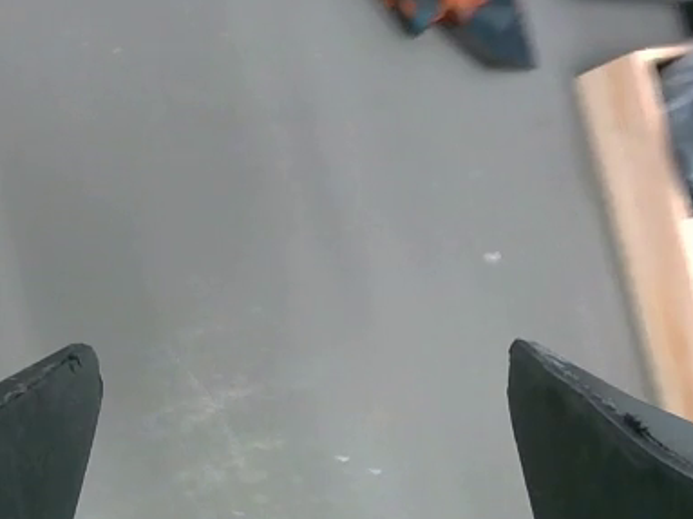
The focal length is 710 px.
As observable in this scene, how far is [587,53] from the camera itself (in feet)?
1.680

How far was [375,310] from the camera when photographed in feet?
1.235

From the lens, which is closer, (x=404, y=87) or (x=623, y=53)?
(x=404, y=87)

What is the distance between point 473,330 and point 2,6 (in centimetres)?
29.1

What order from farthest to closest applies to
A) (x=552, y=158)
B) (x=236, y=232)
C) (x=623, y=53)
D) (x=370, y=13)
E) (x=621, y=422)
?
1. (x=623, y=53)
2. (x=552, y=158)
3. (x=370, y=13)
4. (x=236, y=232)
5. (x=621, y=422)

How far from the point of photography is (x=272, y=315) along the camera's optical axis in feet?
1.122

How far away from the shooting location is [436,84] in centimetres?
42.5

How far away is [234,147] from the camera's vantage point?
0.343 metres

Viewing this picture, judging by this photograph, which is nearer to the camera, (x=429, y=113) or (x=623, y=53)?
(x=429, y=113)

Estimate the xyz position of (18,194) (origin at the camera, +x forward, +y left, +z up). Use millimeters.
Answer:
(283, 136, 27)

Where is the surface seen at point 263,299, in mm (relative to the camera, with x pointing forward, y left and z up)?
(341, 41, -19)

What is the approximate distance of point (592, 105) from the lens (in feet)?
1.623

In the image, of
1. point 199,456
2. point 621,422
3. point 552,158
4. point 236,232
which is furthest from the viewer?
point 552,158

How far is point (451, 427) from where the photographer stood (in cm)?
39.4

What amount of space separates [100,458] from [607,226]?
365 mm

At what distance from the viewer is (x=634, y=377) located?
1.604ft

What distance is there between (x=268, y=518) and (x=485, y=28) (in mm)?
315

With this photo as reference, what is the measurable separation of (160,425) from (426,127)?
22.6 centimetres

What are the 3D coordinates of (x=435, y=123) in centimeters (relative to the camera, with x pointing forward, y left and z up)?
(42.0, -5.1, 7.9)

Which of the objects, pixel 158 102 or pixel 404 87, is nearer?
pixel 158 102

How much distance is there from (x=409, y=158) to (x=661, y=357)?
0.234m

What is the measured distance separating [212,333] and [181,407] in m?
0.036

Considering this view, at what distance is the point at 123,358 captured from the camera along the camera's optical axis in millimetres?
298
